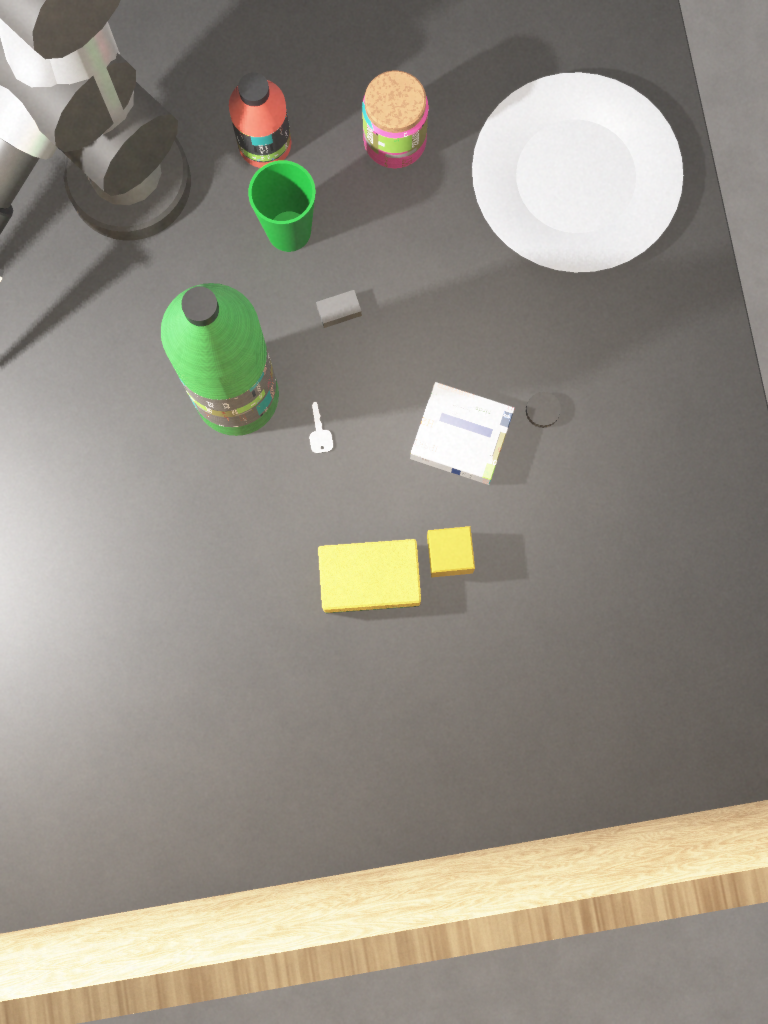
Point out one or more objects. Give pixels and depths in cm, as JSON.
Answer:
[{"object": "box", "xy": [462, 433], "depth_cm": 151.7}, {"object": "cube", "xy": [450, 551], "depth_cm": 148.3}]

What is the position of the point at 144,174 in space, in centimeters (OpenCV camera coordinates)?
(-23.5, -33.2, 146.5)

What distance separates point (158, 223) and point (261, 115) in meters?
0.16

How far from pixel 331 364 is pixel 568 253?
275mm

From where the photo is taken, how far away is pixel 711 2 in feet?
8.44

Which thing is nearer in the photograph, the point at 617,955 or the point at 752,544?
the point at 752,544

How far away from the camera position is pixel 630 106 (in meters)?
1.59

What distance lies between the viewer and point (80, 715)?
1.50 meters

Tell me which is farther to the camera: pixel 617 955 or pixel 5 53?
pixel 617 955

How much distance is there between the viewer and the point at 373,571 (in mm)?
1483

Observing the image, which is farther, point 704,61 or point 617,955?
point 704,61

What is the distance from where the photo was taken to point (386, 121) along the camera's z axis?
1.49 metres

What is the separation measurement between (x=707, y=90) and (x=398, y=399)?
128.0 centimetres

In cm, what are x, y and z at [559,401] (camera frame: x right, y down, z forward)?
(18.3, -11.5, 155.2)

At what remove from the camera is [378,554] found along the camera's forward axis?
1485 millimetres

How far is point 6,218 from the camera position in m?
1.37

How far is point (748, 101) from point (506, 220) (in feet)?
3.80

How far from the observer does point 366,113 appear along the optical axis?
1509mm
